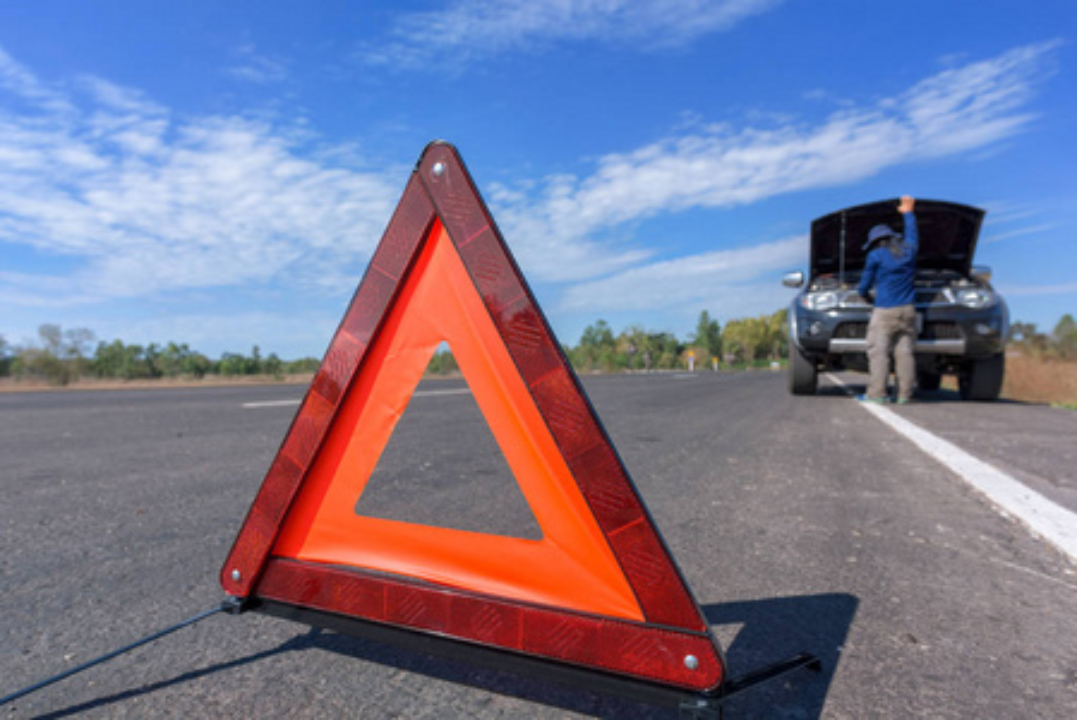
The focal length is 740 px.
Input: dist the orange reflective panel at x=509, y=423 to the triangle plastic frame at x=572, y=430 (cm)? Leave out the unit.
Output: 5
